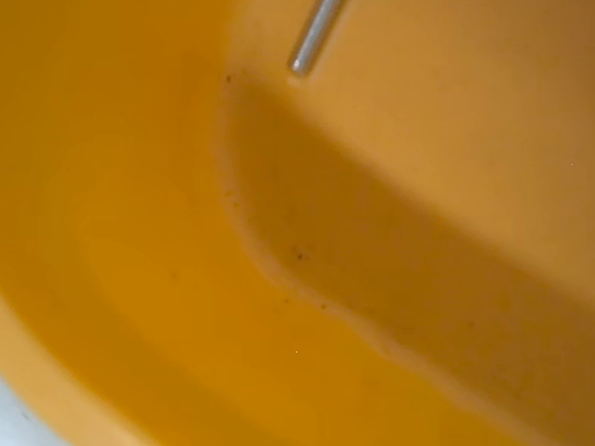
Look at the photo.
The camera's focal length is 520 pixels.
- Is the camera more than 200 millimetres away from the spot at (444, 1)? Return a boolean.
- False
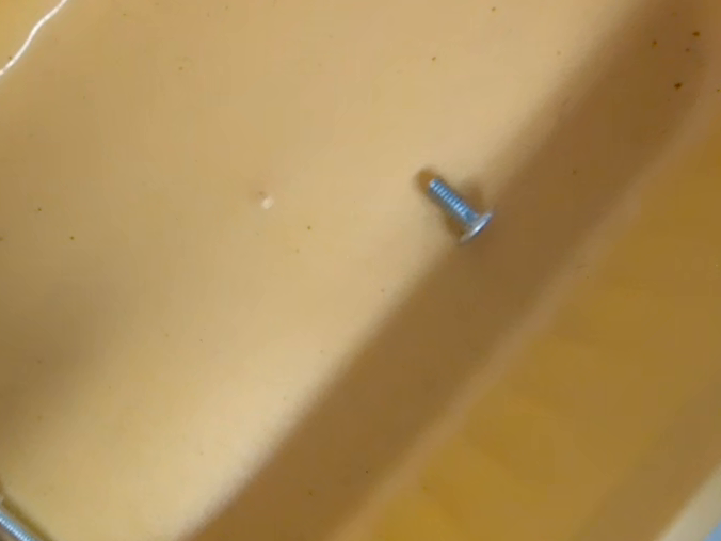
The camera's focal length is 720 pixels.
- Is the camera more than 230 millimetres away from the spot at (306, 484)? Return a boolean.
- False
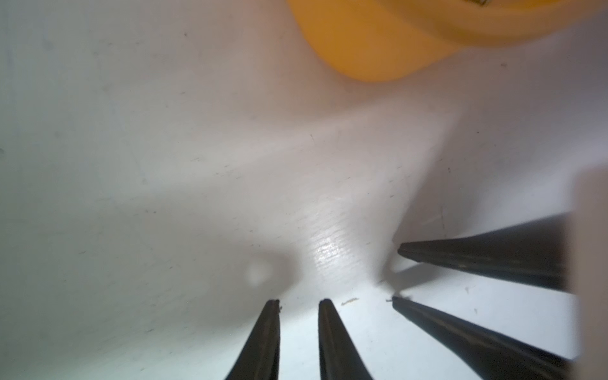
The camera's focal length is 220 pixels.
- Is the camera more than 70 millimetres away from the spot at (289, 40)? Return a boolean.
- True
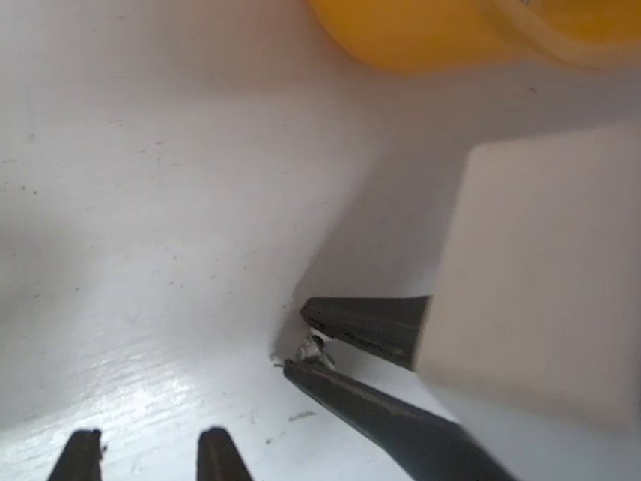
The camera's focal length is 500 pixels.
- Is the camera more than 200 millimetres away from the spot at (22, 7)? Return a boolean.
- False
